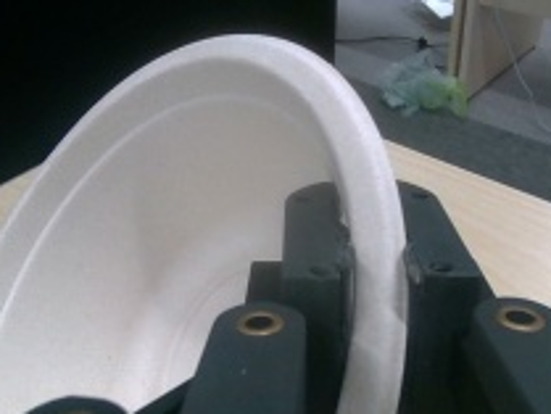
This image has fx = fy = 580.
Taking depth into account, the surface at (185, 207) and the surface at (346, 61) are 190.5 cm apart.
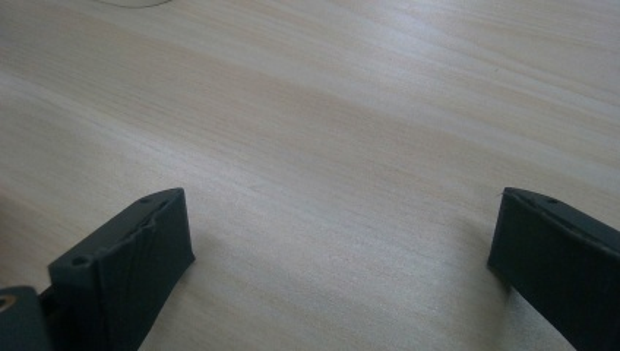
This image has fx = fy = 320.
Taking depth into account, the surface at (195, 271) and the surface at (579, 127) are 14.9 cm apart.
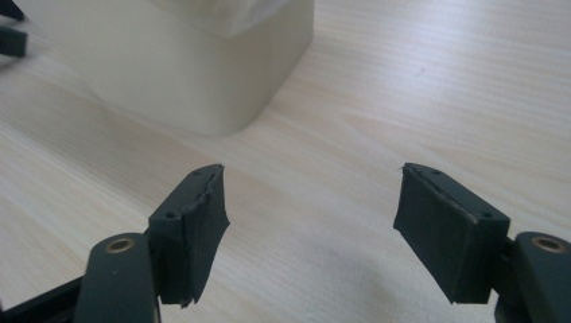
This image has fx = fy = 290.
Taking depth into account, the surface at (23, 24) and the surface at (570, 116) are 46.6 cm apart.
